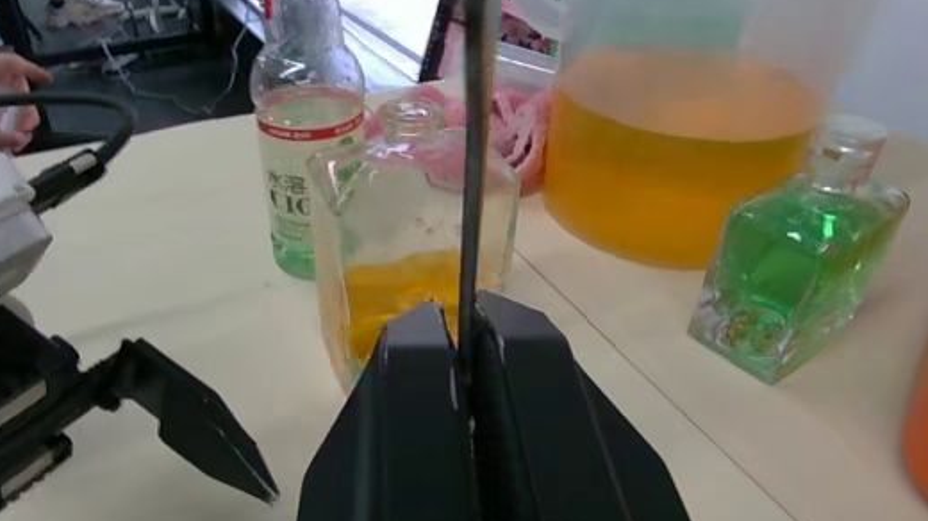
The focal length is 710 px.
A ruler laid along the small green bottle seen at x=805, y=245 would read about 14.0cm.
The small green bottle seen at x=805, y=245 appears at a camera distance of 33.8cm.
